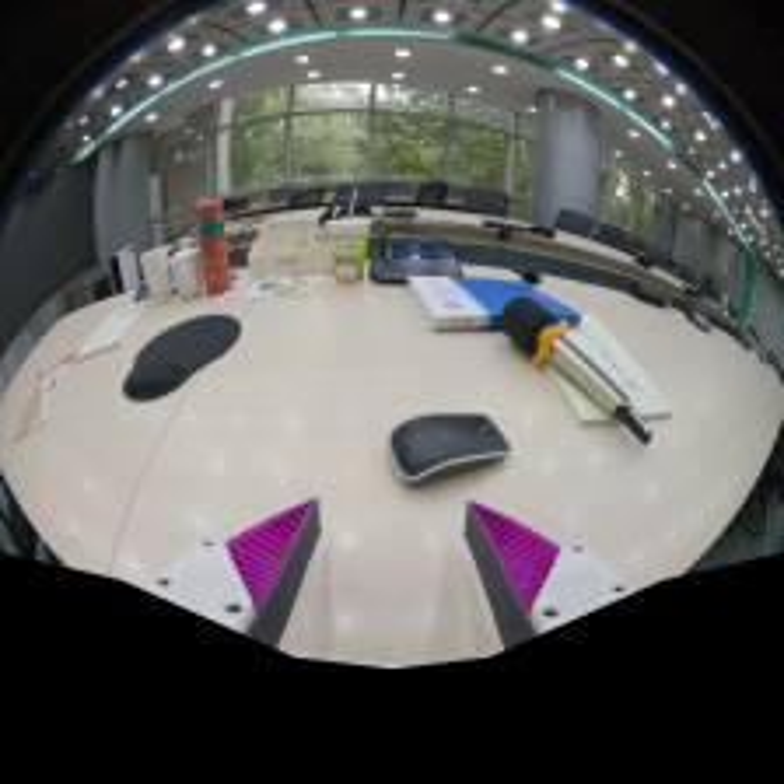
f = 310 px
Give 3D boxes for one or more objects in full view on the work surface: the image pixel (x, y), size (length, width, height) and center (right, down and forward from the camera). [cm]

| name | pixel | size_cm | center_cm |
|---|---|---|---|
| black computer mouse | [421, 449] | [10.3, 5.3, 2.8] | [5.0, 5.0, 25.9] |

